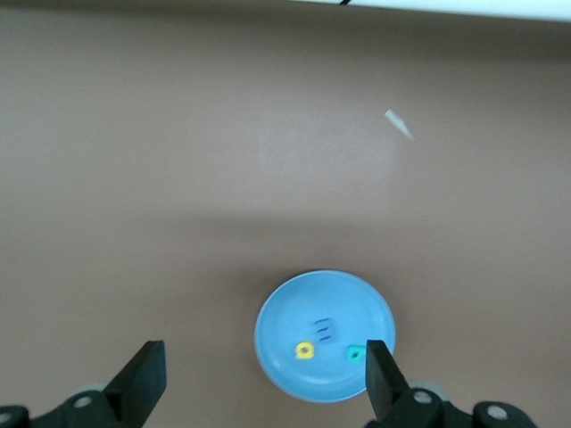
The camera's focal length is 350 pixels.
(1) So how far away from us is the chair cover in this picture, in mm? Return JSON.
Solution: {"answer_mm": null}
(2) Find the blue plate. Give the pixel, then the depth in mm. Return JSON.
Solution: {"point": [294, 312], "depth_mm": 506}
